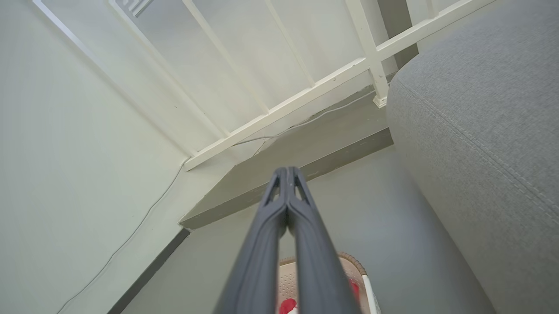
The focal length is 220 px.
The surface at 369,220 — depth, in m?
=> ~0.564 m.
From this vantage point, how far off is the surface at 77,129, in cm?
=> ~73.0 cm.
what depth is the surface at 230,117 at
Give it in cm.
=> ~106.1 cm.
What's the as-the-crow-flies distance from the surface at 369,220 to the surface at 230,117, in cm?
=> ~78.2 cm.
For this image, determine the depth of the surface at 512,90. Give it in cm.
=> ~20.7 cm.
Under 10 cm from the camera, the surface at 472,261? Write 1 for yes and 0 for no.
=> 0
